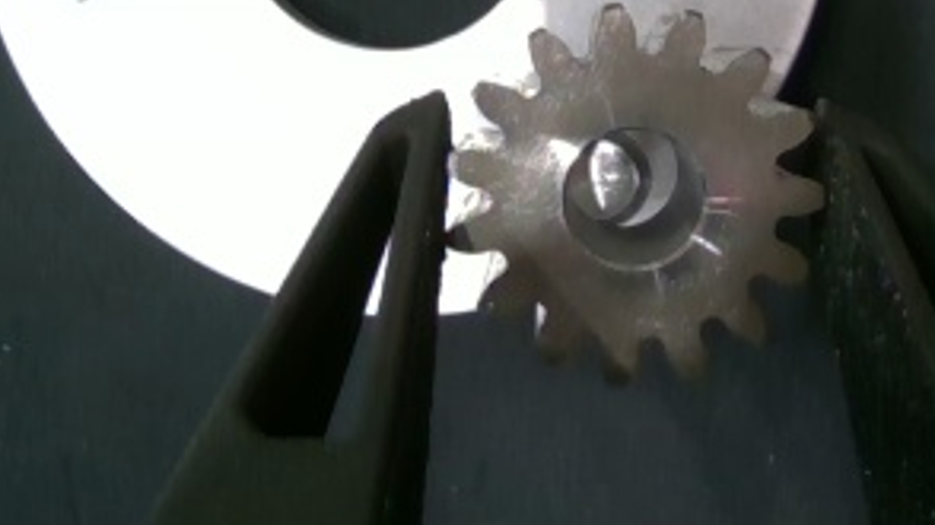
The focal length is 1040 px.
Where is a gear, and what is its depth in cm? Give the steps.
Position in the image: (644, 195)
Edge pixels: (486, 198), (816, 183)
Apparent size = sqrt((816 - 486)**2 + (198 - 183)**2) = 330 px
True size ~ 3.7 cm
Depth = focal length * true size / apparent size = 1040 * 3.7 / 330 = 11.7 cm
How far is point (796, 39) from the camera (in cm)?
15.8
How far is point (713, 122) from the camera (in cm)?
11.3
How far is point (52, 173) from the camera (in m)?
0.18
